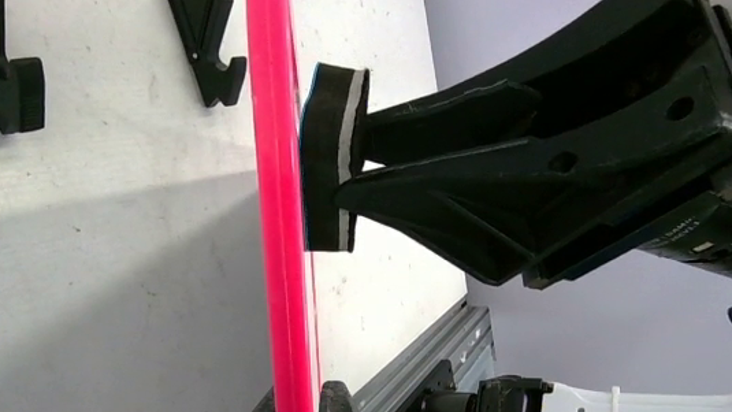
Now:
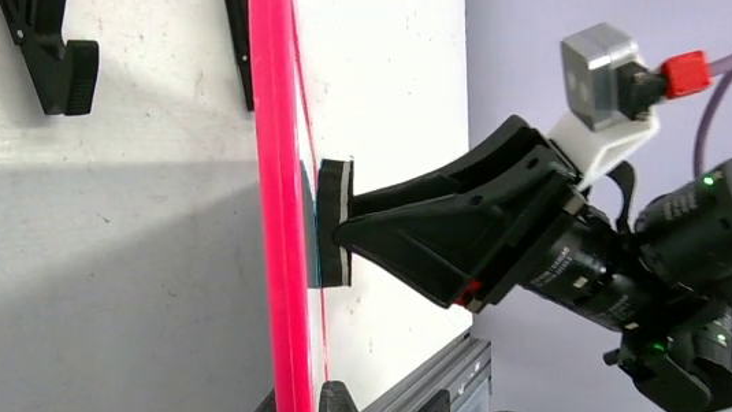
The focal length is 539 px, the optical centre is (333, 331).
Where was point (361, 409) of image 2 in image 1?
[361, 389]
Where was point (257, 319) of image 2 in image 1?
[242, 309]
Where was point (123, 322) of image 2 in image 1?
[107, 325]
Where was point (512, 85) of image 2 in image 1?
[478, 49]
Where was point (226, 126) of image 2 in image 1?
[186, 125]
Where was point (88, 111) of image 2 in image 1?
[42, 126]
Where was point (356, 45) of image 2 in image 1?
[310, 30]
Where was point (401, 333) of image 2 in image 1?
[393, 308]
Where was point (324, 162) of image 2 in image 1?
hidden
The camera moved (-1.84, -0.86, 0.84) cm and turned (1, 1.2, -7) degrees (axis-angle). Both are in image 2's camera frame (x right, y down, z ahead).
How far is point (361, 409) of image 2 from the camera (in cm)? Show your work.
Match in image 1: (361, 389)
Lens distortion: small
With the camera's turn undone = (361, 389) rotated by (-1, -1.2, 7) degrees = (342, 401)
Parallax in x = 342 − 361 = -19 px
Pixels from centre = 342 − 333 = 9 px
Depth = (focal length × move right − pixels from centre × move ahead) / parallax = (539 × (-1.84) − 9 × 0.84) / (-19) = (-991.76 − 7.56) / (-19) = -999.32 / (-19) = 52.6 cm
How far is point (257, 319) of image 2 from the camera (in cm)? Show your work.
Match in image 1: (242, 309)
Lens distortion: small
With the camera's turn undone = (242, 309) rotated by (-1, -1.2, 7) degrees = (233, 307)
Parallax in x = 233 − 257 = -24 px
Pixels from centre = 233 − 333 = -100 px
Depth = (focal length × move right − pixels from centre × move ahead) / parallax = (539 × (-1.84) − (-100) × 0.84) / (-24) = (-991.76 − (-84)) / (-24) = -907.76 / (-24) = 37.8 cm
